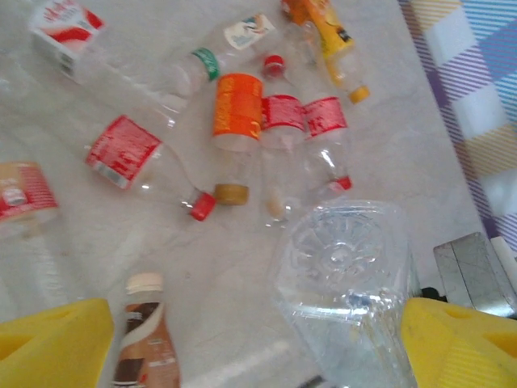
Direction to move the gripper sideways, toward the orange label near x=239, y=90: left.
If the brown Nescafe bottle were picked up and set down at the orange label, it would have traveled across the image to the right.
In this shot, the vertical image direction of the orange label with respect to the brown Nescafe bottle is up.
